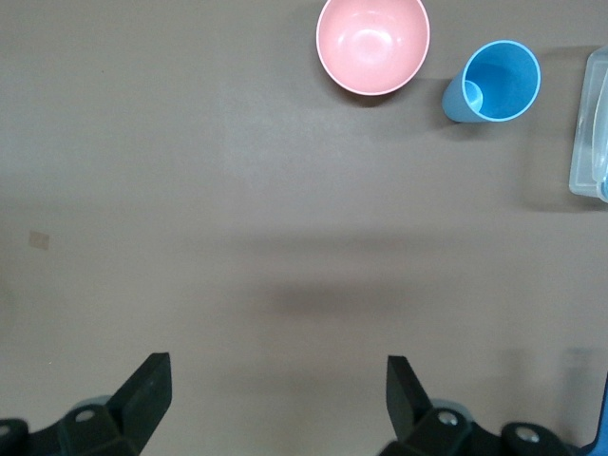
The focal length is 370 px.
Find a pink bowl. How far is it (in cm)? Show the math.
Pixel: (372, 42)
Opposite edges: (317, 47), (427, 47)
Size in the image = 427 - 317 = 110 px
Real size ~ 13.3 cm
Depth = focal length * real size / size in the image = 370 * 13.3 / 110 = 44.7 cm
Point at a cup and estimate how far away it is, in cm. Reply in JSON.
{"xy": [495, 89], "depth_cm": 45.7}
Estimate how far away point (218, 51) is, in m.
0.493
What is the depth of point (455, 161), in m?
0.507
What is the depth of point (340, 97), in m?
0.498
